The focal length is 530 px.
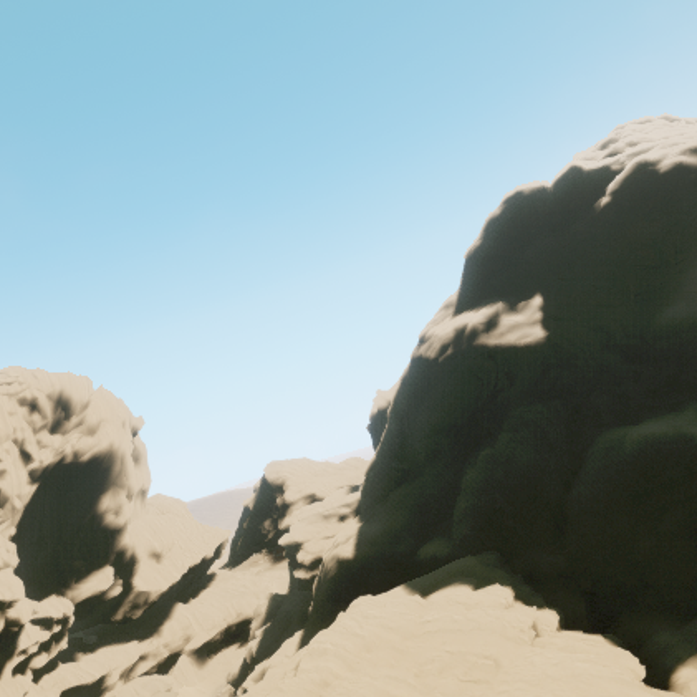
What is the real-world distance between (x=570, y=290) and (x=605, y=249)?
5.41 meters

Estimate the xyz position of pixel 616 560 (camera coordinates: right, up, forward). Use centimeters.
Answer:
(1636, -1335, 3383)

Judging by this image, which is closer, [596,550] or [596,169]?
[596,550]

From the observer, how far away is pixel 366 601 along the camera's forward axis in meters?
35.2

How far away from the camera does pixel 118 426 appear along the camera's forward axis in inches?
2751

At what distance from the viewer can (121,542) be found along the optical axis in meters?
70.9

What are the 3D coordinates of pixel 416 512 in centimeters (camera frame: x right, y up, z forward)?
(591, -1511, 4777)

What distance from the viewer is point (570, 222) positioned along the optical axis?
2115 inches

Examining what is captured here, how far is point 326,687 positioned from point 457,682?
7.07 m

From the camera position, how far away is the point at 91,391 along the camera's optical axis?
238ft

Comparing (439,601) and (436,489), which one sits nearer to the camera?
(439,601)

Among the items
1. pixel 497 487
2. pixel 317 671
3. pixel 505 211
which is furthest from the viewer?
pixel 505 211

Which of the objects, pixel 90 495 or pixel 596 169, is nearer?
pixel 596 169

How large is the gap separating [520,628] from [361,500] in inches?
1192

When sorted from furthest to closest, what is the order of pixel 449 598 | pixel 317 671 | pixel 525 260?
1. pixel 525 260
2. pixel 449 598
3. pixel 317 671

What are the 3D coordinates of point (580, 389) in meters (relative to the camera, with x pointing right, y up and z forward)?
(17.80, -3.60, 43.89)

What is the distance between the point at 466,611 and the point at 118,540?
2266 inches

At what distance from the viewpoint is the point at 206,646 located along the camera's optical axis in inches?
2893

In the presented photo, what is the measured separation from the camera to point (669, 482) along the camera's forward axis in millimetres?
35120

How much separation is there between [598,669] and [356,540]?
84.2ft

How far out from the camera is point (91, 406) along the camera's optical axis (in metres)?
67.2

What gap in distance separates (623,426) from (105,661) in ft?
209

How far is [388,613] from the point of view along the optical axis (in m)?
33.0
